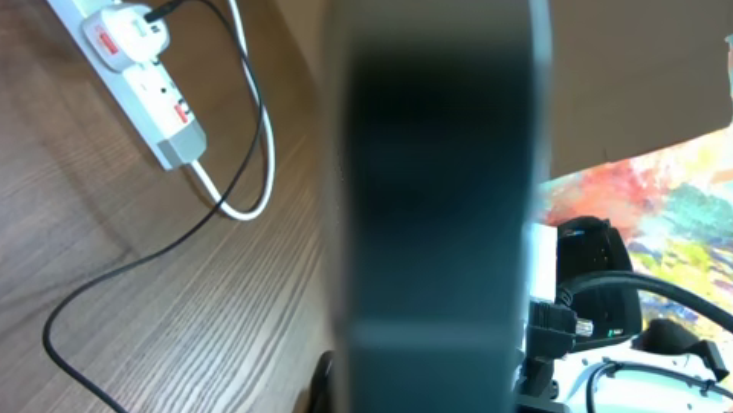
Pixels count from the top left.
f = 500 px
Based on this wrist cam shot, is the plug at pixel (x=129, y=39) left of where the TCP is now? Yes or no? yes
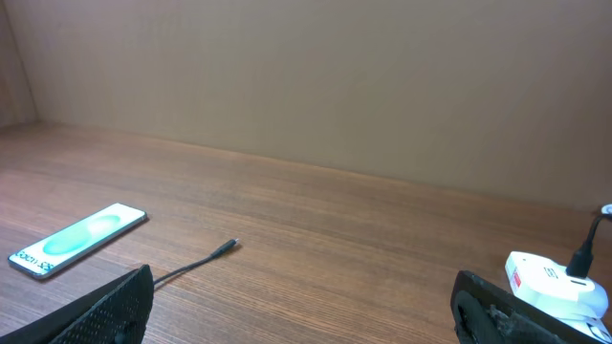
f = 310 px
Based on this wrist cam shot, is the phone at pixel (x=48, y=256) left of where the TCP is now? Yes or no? yes
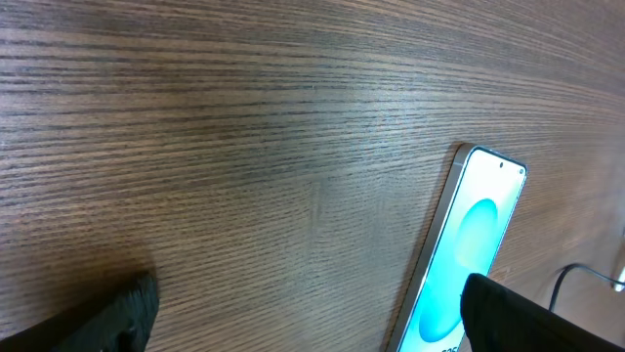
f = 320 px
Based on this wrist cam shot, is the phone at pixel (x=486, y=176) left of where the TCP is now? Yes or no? no
